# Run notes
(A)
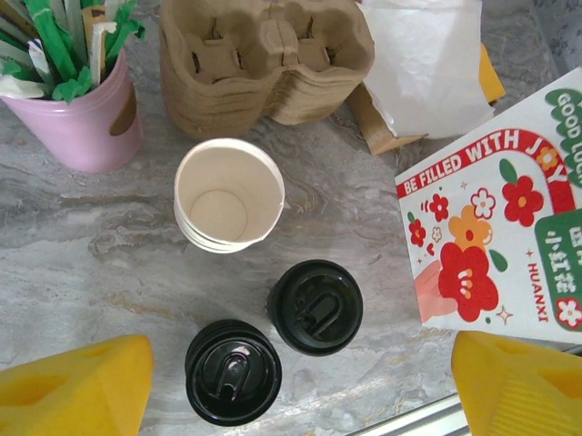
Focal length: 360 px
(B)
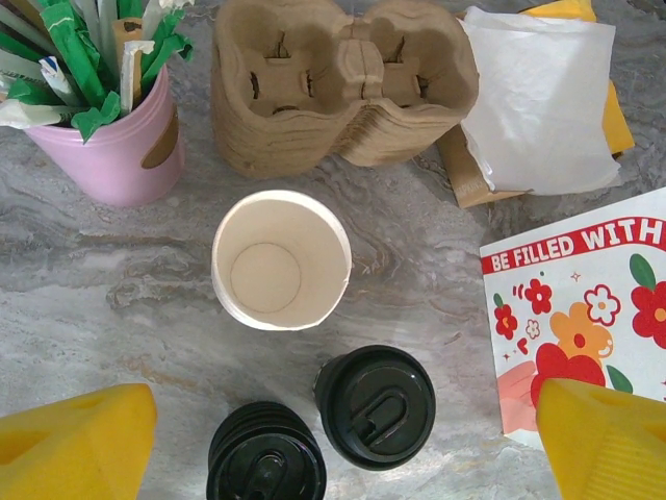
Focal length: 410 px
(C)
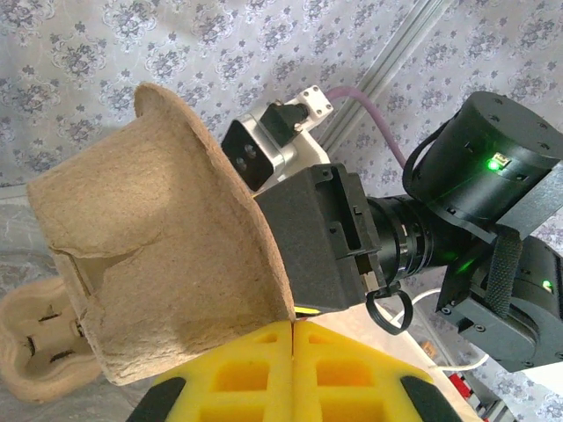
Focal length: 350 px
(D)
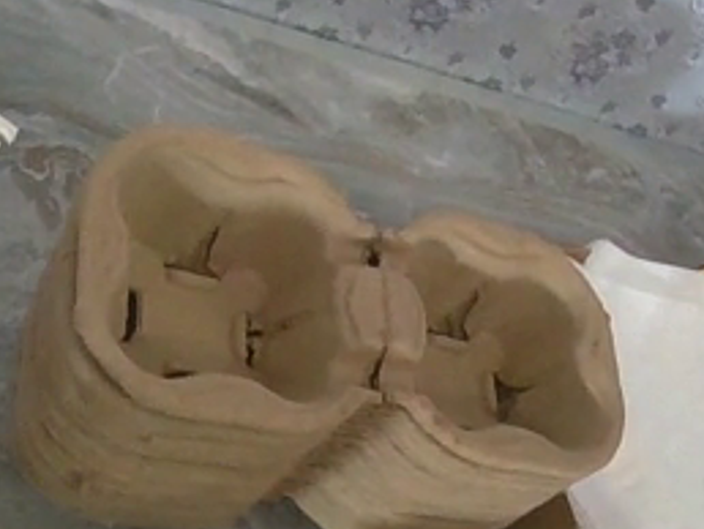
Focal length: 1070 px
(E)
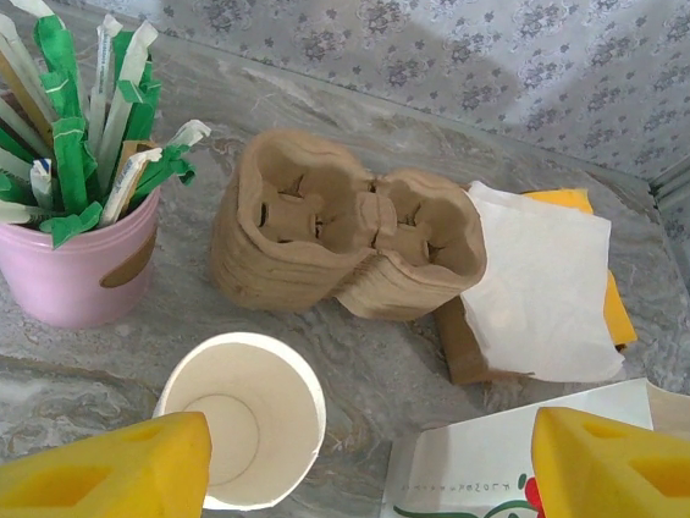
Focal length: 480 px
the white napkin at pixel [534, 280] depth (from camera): 53.4 centimetres
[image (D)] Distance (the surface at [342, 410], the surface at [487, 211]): 30.3 centimetres
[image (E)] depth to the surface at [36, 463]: 7.2 centimetres
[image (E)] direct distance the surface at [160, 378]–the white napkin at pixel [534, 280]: 39.7 centimetres
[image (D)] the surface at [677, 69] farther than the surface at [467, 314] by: 27.3 centimetres
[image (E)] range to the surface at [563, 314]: 52.2 centimetres
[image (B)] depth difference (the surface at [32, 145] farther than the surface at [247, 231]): 6.7 centimetres
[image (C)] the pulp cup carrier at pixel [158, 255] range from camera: 10.1 centimetres
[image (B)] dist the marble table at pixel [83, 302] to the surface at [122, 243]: 6.2 centimetres
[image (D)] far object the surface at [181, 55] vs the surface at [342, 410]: The surface at [181, 55]
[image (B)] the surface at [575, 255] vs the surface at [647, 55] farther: The surface at [647, 55]
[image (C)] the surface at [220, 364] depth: 6.9 centimetres
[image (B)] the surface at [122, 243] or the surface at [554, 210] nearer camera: The surface at [122, 243]
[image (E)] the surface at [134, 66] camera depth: 27.0 centimetres
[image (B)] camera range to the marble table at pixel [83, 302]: 36.2 centimetres
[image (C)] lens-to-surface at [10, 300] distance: 33.9 centimetres
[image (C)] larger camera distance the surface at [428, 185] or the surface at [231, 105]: The surface at [231, 105]
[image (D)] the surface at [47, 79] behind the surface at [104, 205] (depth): 21.3 centimetres
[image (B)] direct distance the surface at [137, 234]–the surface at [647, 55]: 75.1 centimetres
